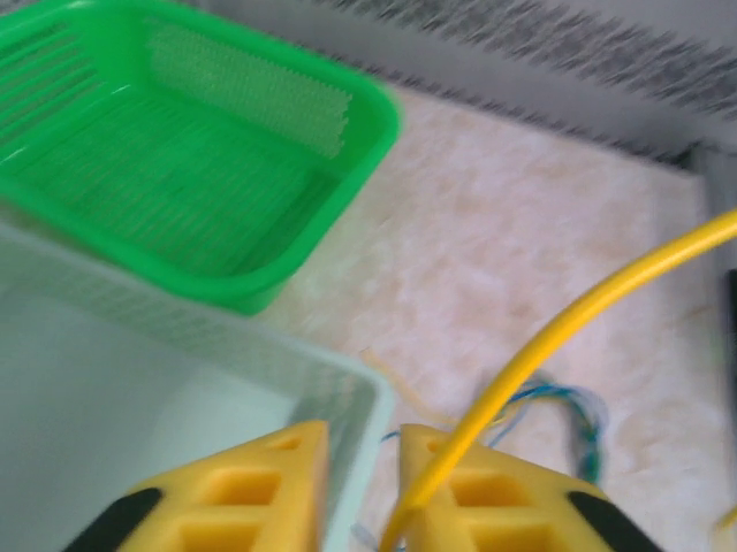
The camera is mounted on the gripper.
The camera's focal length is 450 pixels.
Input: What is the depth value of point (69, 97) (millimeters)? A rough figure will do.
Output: Somewhere near 468 mm.
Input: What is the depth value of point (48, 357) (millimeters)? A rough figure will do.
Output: Somewhere near 333 mm.
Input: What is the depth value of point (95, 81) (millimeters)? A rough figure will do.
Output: Somewhere near 486 mm.
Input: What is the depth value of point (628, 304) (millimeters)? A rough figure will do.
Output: Somewhere near 414 mm.
